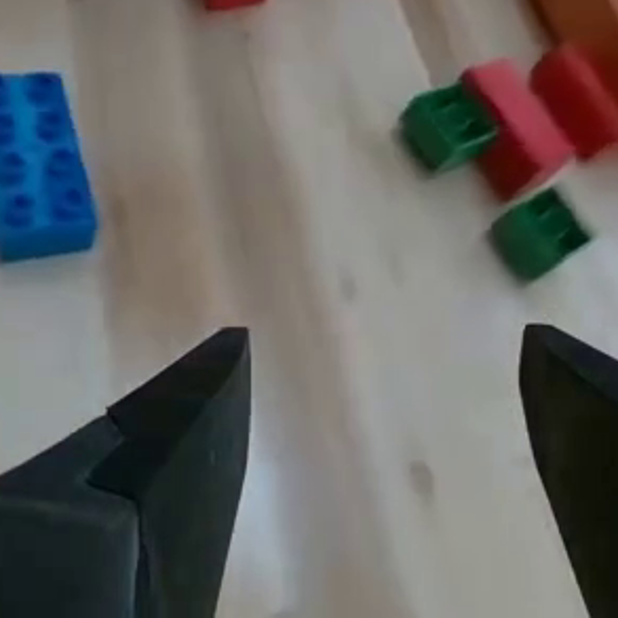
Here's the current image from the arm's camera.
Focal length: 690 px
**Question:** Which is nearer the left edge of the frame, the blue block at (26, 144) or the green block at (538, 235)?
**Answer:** the blue block

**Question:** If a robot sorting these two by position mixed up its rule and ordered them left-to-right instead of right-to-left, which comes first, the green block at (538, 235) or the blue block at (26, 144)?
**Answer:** the blue block

